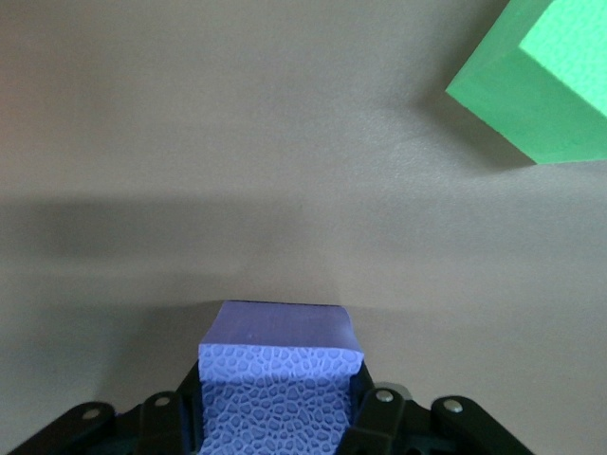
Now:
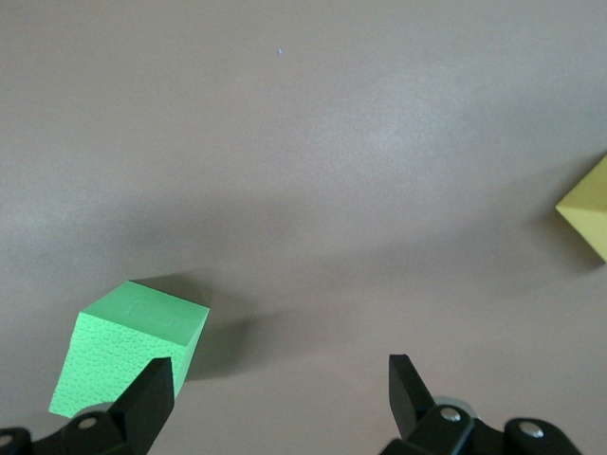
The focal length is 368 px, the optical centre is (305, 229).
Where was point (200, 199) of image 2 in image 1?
out of view
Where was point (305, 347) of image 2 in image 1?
out of view
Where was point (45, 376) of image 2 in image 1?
[356, 95]
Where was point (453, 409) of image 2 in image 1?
on the gripper
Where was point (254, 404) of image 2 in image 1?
out of view
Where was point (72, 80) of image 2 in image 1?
out of view
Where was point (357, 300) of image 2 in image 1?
out of view
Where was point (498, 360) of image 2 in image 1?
out of view
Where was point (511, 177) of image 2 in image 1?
out of view
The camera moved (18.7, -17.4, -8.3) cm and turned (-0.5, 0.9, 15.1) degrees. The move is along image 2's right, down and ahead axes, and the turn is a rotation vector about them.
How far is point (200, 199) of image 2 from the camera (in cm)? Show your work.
Same point in image 1: out of view, so can't triangulate
Depth ≈ 24.7 cm
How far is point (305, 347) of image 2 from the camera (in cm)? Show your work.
Same point in image 1: out of view, so can't triangulate
Depth ≈ 26.5 cm
